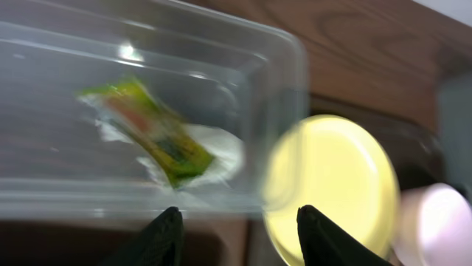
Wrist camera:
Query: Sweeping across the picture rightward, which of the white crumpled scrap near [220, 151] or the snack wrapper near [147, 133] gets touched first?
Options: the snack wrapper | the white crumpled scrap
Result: the snack wrapper
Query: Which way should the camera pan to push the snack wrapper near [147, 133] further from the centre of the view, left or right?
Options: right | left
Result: right
